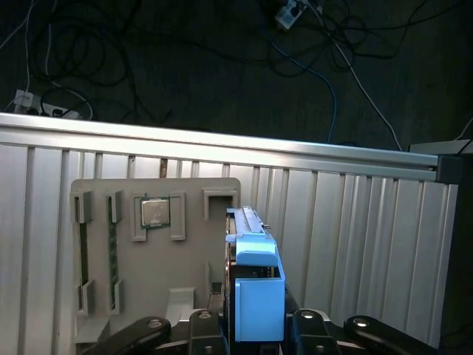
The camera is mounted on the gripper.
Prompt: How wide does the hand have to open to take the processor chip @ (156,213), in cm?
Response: About 3.2 cm across.

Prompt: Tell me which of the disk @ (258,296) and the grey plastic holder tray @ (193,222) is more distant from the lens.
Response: The grey plastic holder tray.

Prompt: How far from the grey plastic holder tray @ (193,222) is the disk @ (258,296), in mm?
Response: 259 mm or so.

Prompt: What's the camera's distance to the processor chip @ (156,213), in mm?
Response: It's 353 mm away.

